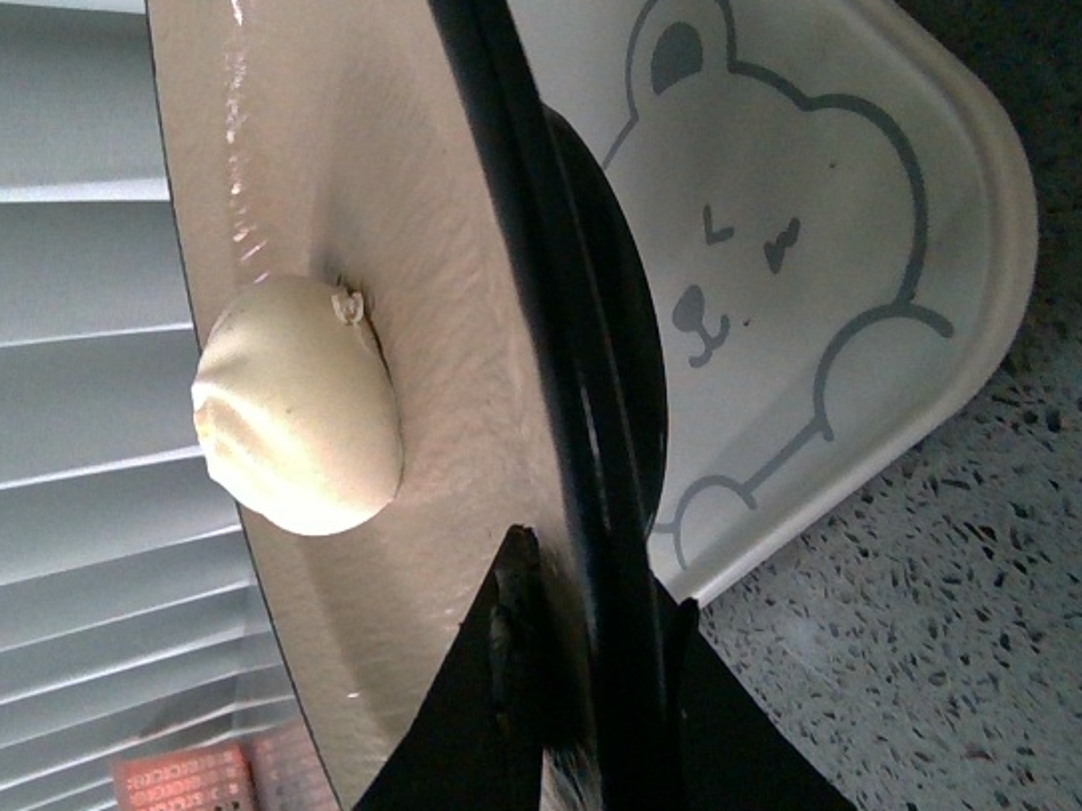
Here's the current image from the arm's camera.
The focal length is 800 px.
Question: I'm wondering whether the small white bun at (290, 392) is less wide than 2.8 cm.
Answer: no

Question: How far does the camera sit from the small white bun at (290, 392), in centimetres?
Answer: roughly 15.6 cm

